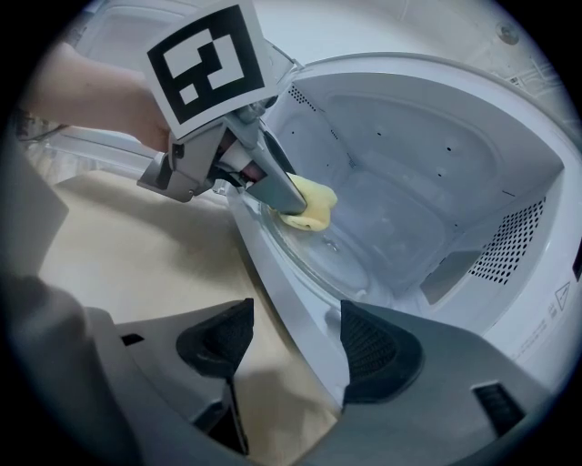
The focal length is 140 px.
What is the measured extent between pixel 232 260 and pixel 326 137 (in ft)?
0.905

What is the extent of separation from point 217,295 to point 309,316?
3.22 inches

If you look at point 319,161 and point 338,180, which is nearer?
point 319,161

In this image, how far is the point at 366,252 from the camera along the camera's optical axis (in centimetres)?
30.3

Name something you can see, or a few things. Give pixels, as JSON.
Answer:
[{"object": "warning triangle", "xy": [563, 295]}, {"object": "glass turntable plate", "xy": [346, 247]}]

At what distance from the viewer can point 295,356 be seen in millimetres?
95

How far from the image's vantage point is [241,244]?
0.570ft

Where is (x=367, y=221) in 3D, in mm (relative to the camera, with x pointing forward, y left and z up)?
(308, -180, 28)

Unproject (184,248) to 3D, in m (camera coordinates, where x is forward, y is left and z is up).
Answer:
(0.122, 0.115, -0.016)

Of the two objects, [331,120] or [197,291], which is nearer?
[197,291]

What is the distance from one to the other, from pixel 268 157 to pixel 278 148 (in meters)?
0.063

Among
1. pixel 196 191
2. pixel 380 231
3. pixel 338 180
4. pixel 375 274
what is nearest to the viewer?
pixel 196 191

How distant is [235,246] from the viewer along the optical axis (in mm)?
165

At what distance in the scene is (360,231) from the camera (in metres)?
0.320

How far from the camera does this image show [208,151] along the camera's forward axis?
0.226ft

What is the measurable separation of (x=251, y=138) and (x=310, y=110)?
7.13 inches

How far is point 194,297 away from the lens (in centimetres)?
9.3

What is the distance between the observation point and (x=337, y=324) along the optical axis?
9.9 cm
